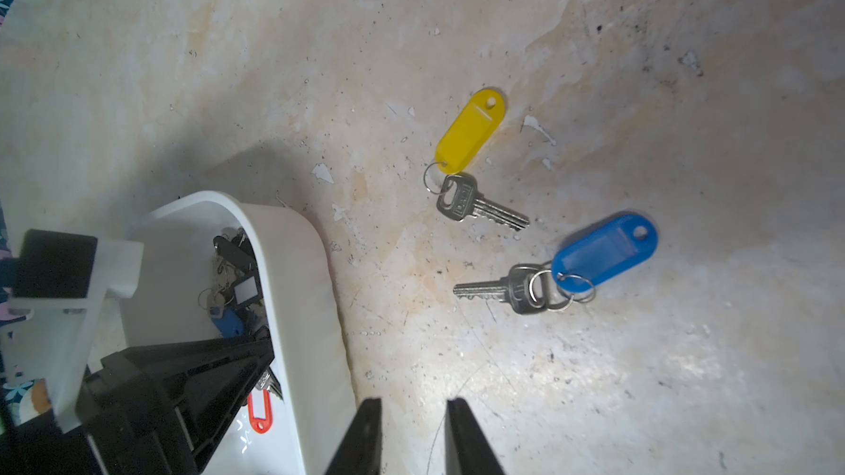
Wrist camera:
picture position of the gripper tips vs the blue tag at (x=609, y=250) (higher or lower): lower
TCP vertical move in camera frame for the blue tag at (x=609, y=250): up
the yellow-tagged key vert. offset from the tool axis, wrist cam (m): up by 0.064
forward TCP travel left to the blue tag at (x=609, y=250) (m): 0.070
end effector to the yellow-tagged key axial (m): 0.119
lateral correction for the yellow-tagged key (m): right by 0.042
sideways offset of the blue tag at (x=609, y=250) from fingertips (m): right by 0.098
